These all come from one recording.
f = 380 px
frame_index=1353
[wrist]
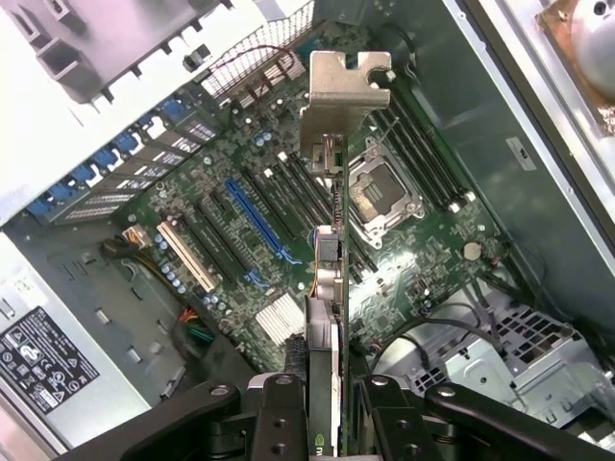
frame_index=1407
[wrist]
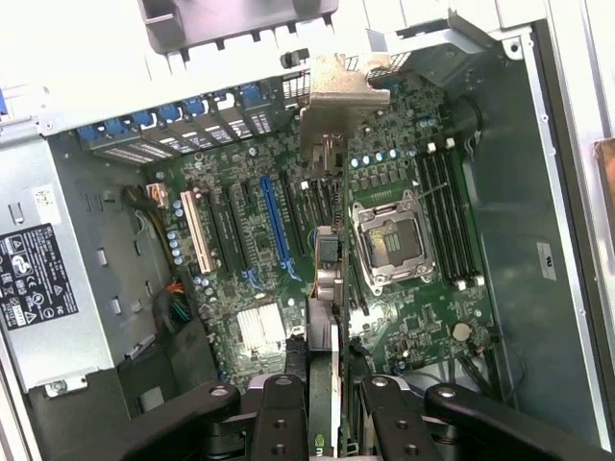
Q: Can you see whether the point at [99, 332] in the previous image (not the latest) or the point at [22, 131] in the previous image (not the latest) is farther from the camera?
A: Looks like the point at [22, 131] in the previous image (not the latest).
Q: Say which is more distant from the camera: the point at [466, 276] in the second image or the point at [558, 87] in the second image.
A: Probably the point at [466, 276] in the second image.
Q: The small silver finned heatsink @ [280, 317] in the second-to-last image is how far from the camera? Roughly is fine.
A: Somewhere near 41 centimeters.
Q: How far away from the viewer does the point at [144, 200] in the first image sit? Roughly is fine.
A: About 40 centimeters.
